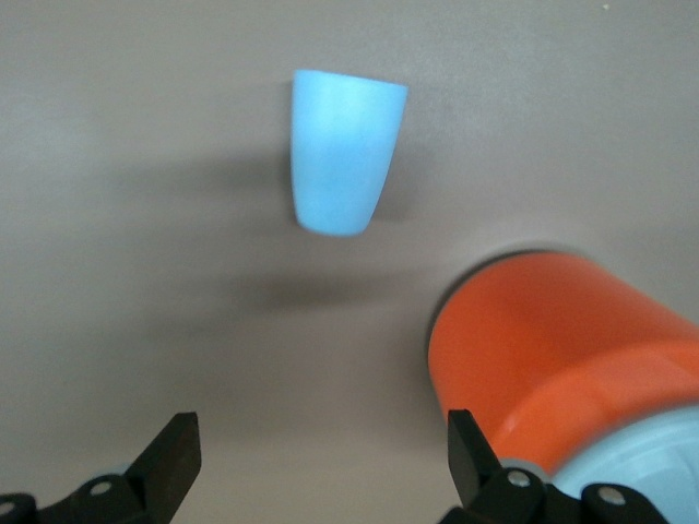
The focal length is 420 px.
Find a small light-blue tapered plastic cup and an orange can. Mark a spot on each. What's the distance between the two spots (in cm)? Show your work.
Small light-blue tapered plastic cup: pixel (345, 117), depth ≈ 27.7 cm
Orange can: pixel (559, 355), depth ≈ 22.3 cm
Offset in the image plane ≈ 18.4 cm
Depth offset = 27.7 - 22.3 = 5.4 cm
Total distance = √(offset in the image plane² + depth offset²) = √(18.4² + 5.4²) = 19.2 cm
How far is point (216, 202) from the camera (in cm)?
34.4
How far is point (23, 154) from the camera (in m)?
0.335
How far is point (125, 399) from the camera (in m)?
0.402
